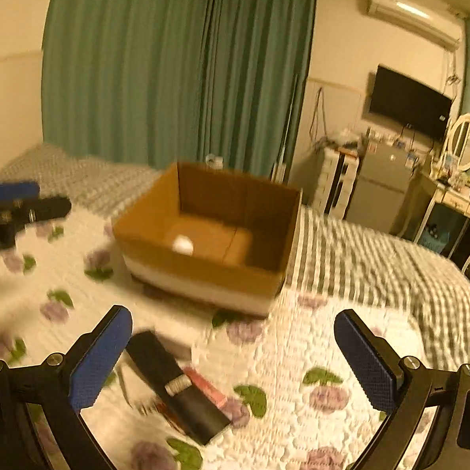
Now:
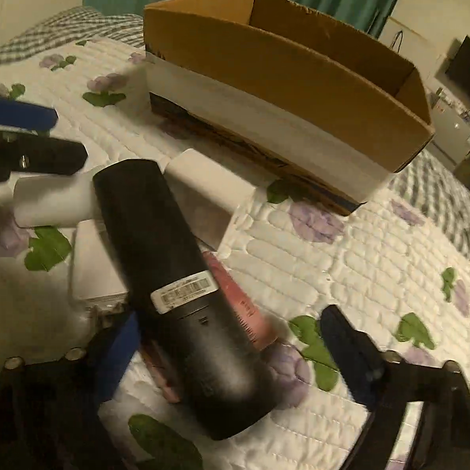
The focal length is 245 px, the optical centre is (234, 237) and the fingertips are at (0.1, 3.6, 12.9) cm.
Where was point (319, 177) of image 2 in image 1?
[237, 308]
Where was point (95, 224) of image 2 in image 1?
[129, 364]
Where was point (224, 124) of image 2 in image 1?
[178, 289]
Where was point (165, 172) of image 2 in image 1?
[156, 332]
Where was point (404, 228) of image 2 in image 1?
[308, 313]
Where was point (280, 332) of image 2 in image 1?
[229, 395]
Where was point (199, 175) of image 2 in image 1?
[173, 331]
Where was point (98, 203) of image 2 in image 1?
[130, 356]
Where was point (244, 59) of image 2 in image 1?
[176, 264]
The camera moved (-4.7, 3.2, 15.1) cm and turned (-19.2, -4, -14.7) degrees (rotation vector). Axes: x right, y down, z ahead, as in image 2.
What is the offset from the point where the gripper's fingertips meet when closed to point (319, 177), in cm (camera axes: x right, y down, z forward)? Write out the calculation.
Same point in image 1: (237, 308)
Lens distortion: too large to triangulate
Depth ≈ 16.7 cm
Right of the camera ≈ 6.2 cm
Down from the camera ≈ -4.4 cm
Offset = (right, down, depth) − fingertips = (6.2, -4.4, 16.7) − (0.1, 3.6, 12.9) = (6.1, -8.0, 3.8) cm
Between the fingers? no
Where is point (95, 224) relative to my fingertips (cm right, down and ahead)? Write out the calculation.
Same point in image 1: (129, 364)
Lens distortion: too large to triangulate
Depth ≈ 11.7 cm
Right of the camera ≈ -7.5 cm
Down from the camera ≈ -0.7 cm
Offset = (right, down, depth) − fingertips = (-7.5, -0.7, 11.7) − (0.1, 3.6, 12.9) = (-7.6, -4.3, -1.2) cm
Between the fingers? no
